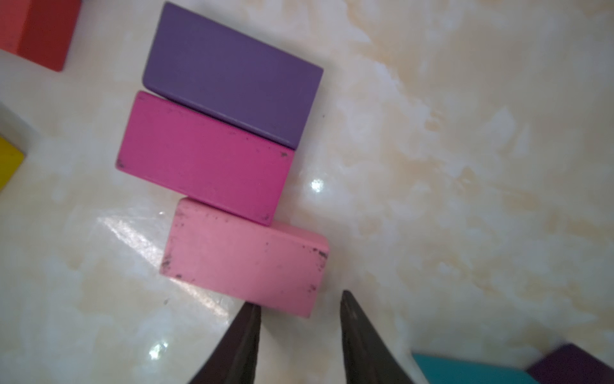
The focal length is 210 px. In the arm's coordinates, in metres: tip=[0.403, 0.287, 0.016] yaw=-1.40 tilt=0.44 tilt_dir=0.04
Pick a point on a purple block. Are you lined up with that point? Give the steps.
Purple block: at (212, 69)
Spot straight below the gripper: (301, 306)
Error right in the picture ≈ -0.033 m
Error up in the picture ≈ 0.089 m
Picture right, in the arm's axes = (cos(yaw), sin(yaw)) = (cos(-1.40), sin(-1.40)) = (0.170, -0.985)
Picture up, in the arm's axes = (-sin(yaw), cos(yaw)) = (0.985, 0.170)
Move = error right · picture right + error up · picture up = -0.033 · (0.170, -0.985) + 0.089 · (0.985, 0.170) = (0.082, 0.048) m
Goal = tip + move = (0.403, 0.287) + (0.082, 0.048) = (0.485, 0.335) m
Length of the move = √(0.082² + 0.048²) = 0.095 m
Lined up (within 0.02 m)? 0.095 ≥ 0.02, so no
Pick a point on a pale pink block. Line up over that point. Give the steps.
Pale pink block: at (261, 264)
Spot straight below the gripper: (301, 306)
Error right in the picture ≈ -0.015 m
Error up in the picture ≈ 0.024 m
Picture right, in the arm's axes = (cos(yaw), sin(yaw)) = (cos(-1.40), sin(-1.40)) = (0.170, -0.985)
Picture up, in the arm's axes = (-sin(yaw), cos(yaw)) = (0.985, 0.170)
Move = error right · picture right + error up · picture up = -0.015 · (0.170, -0.985) + 0.024 · (0.985, 0.170) = (0.021, 0.019) m
Goal = tip + move = (0.403, 0.287) + (0.021, 0.019) = (0.424, 0.306) m
Length of the move = √(0.021² + 0.019²) = 0.028 m
Lined up before moving (within 0.02 m)? 0.028 ≥ 0.02, so no
